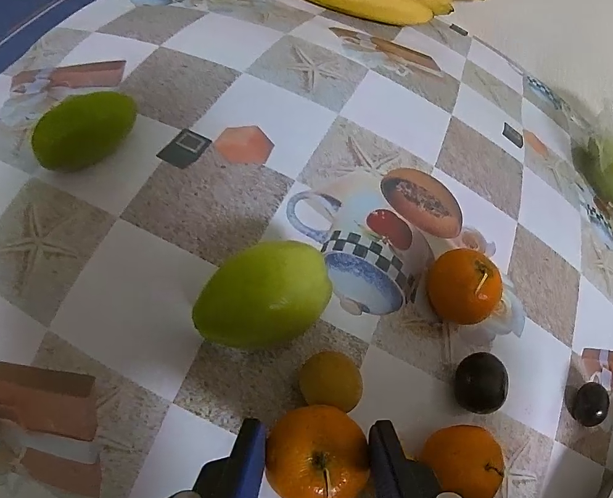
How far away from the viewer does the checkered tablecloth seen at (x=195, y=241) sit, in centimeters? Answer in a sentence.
The depth is 17 cm.
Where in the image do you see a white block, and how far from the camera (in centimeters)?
The camera can't see the white block from here.
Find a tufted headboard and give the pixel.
This image doesn't seem to have a tufted headboard in it.
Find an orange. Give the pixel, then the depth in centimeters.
(x=319, y=466), 11 cm
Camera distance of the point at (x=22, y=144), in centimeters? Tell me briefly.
Roughly 17 cm from the viewpoint.
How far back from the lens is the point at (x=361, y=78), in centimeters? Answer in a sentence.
It's 25 cm away.
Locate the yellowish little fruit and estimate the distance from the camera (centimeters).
(x=331, y=381), 14 cm
